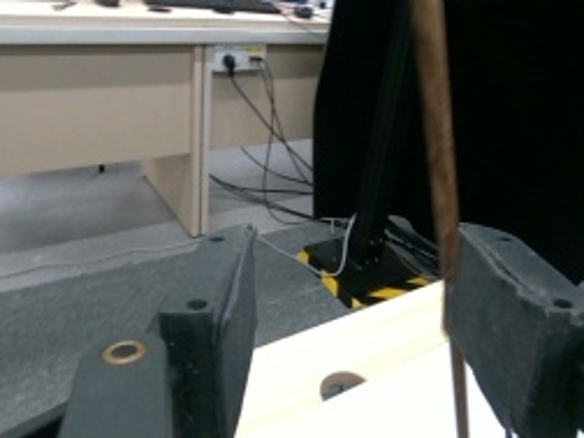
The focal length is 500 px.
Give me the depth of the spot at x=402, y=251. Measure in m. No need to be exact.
Around 1.8 m

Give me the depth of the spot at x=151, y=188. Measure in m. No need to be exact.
Around 2.1 m

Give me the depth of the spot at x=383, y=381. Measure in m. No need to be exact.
Around 0.4 m

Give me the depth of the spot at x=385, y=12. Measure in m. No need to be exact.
Around 1.4 m

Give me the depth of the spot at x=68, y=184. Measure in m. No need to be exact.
Around 2.1 m

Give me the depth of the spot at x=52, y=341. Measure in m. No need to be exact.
Around 1.3 m

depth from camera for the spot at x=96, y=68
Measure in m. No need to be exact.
Around 1.4 m

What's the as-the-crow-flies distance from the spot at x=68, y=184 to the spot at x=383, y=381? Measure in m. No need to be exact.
Around 2.0 m

